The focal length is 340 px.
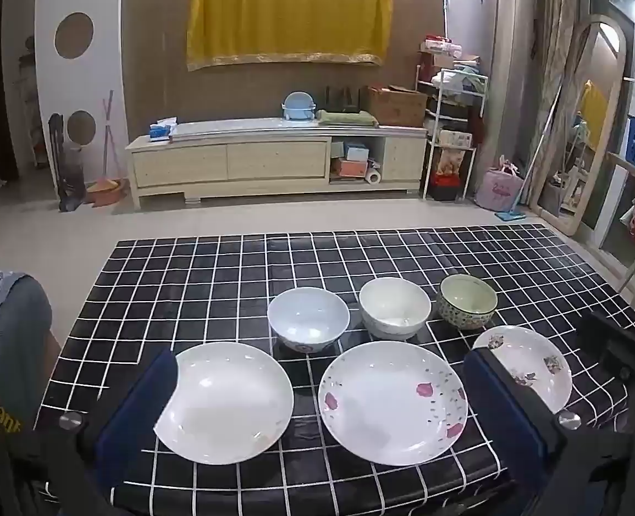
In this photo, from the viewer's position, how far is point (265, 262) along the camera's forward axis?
642 millimetres

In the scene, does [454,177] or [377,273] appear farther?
[454,177]

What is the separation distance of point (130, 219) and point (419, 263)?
159.6cm

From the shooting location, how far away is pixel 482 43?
1643 millimetres

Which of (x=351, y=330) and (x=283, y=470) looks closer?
(x=283, y=470)

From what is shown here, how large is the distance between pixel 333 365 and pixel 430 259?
36.8 centimetres

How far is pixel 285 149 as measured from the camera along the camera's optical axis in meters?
1.706

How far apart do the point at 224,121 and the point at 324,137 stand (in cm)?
62.9

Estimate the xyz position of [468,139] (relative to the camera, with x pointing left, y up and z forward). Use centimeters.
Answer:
(-89.2, 69.5, 177.8)

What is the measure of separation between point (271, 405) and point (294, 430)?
0.043 meters

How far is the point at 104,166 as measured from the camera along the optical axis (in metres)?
1.835

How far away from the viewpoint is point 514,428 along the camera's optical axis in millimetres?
78

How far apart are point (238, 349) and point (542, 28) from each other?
7.776 ft

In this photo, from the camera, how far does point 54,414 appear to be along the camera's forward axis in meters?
0.319

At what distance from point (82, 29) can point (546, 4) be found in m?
2.839

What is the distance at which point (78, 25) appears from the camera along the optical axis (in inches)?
50.91

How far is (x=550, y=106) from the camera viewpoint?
1.586 meters

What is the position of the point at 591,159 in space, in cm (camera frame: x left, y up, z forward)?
(-159.1, 55.9, 142.1)

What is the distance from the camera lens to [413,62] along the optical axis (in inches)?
71.59

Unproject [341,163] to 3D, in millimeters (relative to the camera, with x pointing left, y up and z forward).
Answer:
(-131, 523, 1826)

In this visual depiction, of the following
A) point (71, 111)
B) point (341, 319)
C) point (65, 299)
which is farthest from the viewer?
point (71, 111)

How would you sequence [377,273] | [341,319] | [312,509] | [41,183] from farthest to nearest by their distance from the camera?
[41,183], [377,273], [341,319], [312,509]
